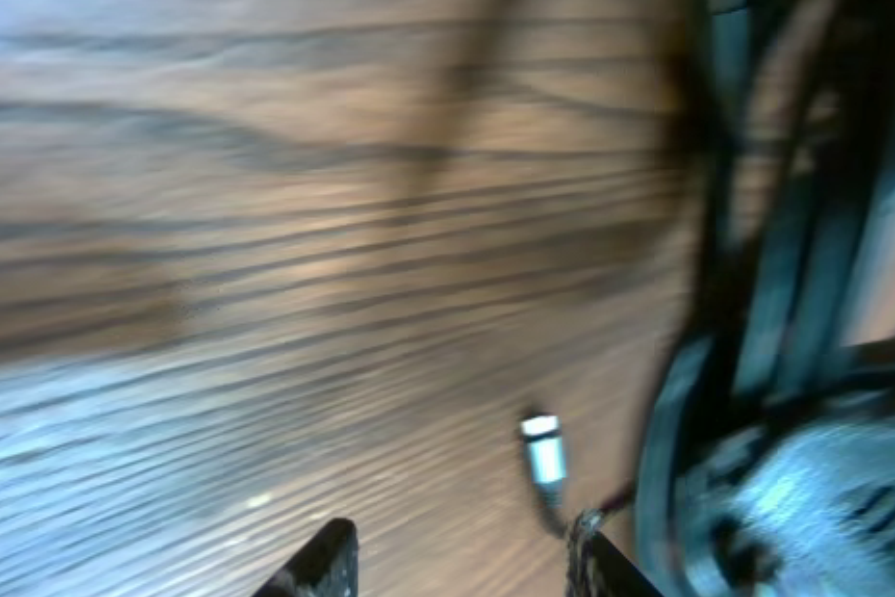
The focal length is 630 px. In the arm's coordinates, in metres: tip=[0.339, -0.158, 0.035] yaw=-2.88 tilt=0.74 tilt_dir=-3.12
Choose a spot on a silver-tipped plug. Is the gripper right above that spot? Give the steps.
Silver-tipped plug: at (541, 447)
Going straight down, the gripper lands at: (307, 396)
Gap right in the image: about 0.074 m
Gap up in the image: about -0.066 m
Image right, in the arm's axes = (cos(yaw), sin(yaw)) = (cos(-2.88), sin(-2.88)) = (-0.966, -0.259)
Image up, in the arm's axes = (-sin(yaw), cos(yaw)) = (0.259, -0.966)
Move = gap right * image right + gap up * image up = 0.074 * (-0.966, -0.259) + (-0.066) * (0.259, -0.966) = (-0.089, 0.045) m
Target = tip + move = (0.339, -0.158) + (-0.089, 0.045) = (0.250, -0.113) m
Length of the move = sqrt((-0.089)^2 + 0.045^2) = 0.100 m
Lined up (within 0.02 m)? 0.100 >= 0.02, so no
